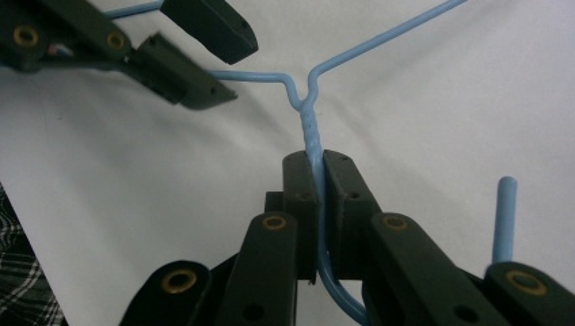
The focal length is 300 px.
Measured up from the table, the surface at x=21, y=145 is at 0.000m.
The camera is 0.148m above the table.
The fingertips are 0.037m off the table.
